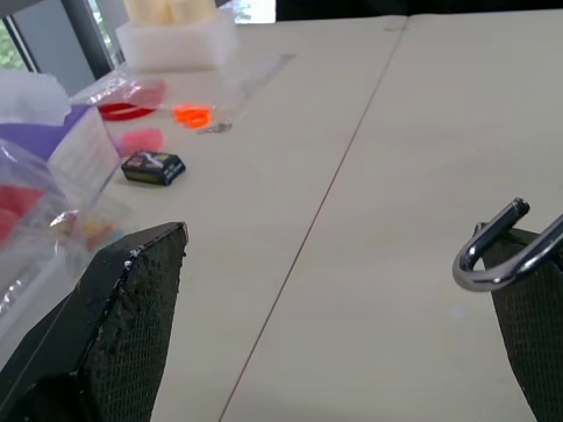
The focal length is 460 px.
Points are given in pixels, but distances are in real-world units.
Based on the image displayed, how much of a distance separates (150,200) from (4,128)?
0.11 meters

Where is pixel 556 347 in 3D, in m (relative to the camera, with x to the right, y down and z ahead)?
(0.044, 0.022, 0.071)

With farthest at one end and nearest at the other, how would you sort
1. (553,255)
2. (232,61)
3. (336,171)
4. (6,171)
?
(232,61), (336,171), (6,171), (553,255)

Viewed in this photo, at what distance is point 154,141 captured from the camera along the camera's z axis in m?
0.41

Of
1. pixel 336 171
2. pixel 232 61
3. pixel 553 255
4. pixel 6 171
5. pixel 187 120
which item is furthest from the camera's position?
pixel 232 61

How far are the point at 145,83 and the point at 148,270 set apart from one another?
497mm

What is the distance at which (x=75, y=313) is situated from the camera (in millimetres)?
65

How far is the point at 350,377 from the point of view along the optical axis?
0.702 ft

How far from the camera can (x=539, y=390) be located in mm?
76

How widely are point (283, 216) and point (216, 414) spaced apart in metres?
0.14

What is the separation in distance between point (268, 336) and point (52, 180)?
16.1cm

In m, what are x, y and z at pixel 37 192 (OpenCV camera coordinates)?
(-0.139, -0.011, 0.261)

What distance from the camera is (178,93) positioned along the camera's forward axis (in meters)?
0.50

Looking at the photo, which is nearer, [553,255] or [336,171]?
[553,255]

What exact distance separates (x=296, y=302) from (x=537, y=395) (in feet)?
0.60

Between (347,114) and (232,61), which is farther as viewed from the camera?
(232,61)

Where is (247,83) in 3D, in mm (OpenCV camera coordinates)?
(-38, -142, 505)

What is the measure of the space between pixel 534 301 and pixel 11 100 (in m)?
0.35

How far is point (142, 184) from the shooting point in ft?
1.19

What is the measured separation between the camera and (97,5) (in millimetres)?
851

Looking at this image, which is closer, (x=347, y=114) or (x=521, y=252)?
(x=521, y=252)

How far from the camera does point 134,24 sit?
1.806 ft

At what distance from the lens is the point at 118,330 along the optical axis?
66 mm
